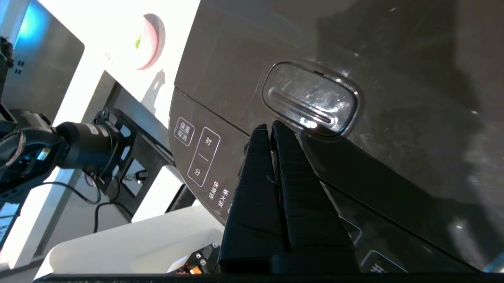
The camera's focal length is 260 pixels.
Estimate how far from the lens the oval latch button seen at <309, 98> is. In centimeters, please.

14.5

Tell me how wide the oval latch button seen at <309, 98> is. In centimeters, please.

3.0

